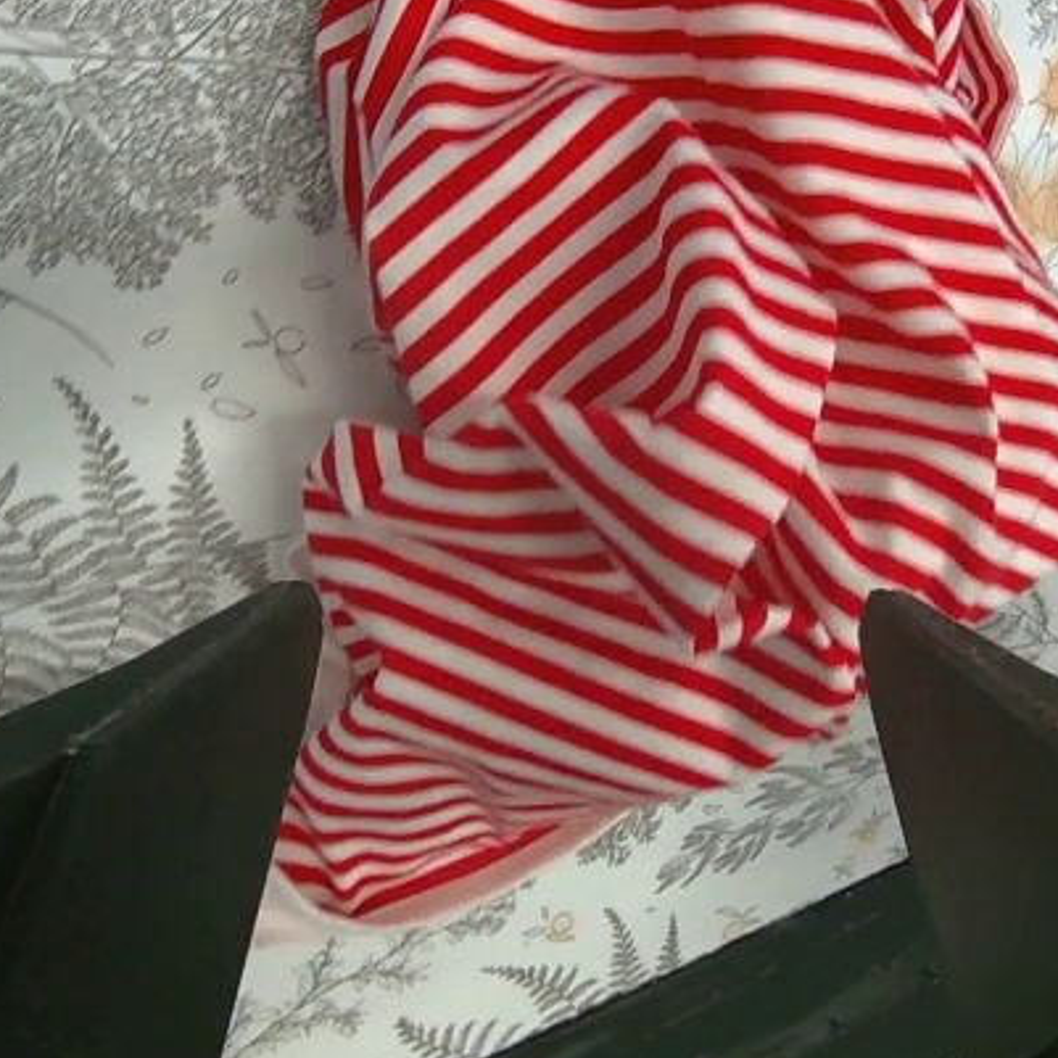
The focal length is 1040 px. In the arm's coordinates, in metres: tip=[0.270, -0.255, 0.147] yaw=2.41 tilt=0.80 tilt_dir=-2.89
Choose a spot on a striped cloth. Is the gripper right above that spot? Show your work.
Striped cloth: at (544, 589)
Where the gripper would land: (461, 531)
Error right in the image ≈ 0.013 m
Error up in the image ≈ -0.011 m
Image right, in the arm's axes = (cos(yaw), sin(yaw)) = (cos(2.41), sin(2.41)) = (-0.744, 0.668)
Image up, in the arm's axes = (-sin(yaw), cos(yaw)) = (-0.668, -0.744)
Move = error right × image right + error up × image up = 0.013 × (-0.744, 0.668) + (-0.011) × (-0.668, -0.744) = (-0.002, 0.017) m
Target = tip + move = (0.270, -0.255) + (-0.002, 0.017) = (0.268, -0.238) m
Distance to move = √((-0.002)² + 0.017²) = 0.017 m
Lined up (within 0.02 m)? 0.017 < 0.02, so yes
